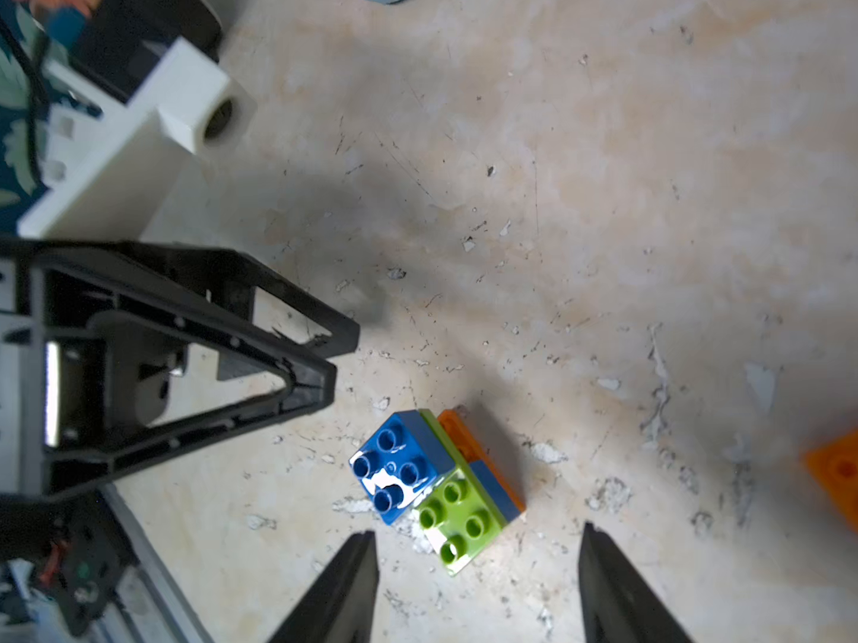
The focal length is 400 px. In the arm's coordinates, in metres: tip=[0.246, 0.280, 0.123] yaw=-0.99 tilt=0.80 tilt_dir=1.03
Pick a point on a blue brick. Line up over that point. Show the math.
Blue brick: pixel (402, 462)
Where the gripper would land: (560, 493)
Gap right in the picture ~ -0.050 m
Gap up in the picture ~ 0.015 m
Picture right, in the arm's axes = (cos(yaw), sin(yaw)) = (cos(-0.99), sin(-0.99)) = (0.549, -0.836)
Picture up, in the arm's axes = (-sin(yaw), cos(yaw)) = (0.836, 0.549)
Move = gap right * picture right + gap up * picture up = -0.050 * (0.549, -0.836) + 0.015 * (0.836, 0.549) = (-0.015, 0.050) m
New position = tip + move = (0.246, 0.280) + (-0.015, 0.050) = (0.231, 0.330) m
Distance to move = sqrt((-0.015)**2 + 0.050**2) = 0.052 m
Already lined up (within 0.02 m)? 0.052 >= 0.02, so no
